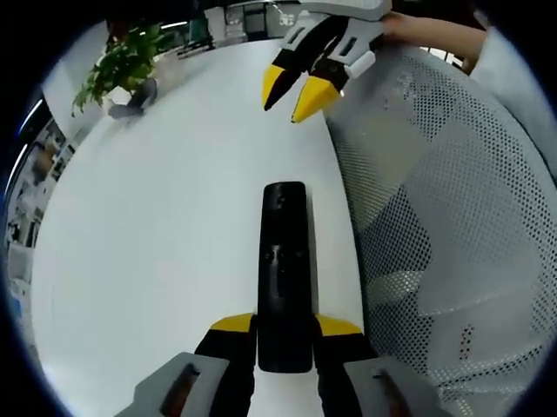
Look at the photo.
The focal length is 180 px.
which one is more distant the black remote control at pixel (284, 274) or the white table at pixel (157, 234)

white table

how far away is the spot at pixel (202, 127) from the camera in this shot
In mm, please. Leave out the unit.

236

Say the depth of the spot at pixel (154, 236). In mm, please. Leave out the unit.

157

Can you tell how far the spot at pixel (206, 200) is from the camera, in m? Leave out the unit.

0.173

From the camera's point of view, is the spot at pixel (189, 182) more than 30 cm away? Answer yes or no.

no

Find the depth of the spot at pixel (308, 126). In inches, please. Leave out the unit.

8.7

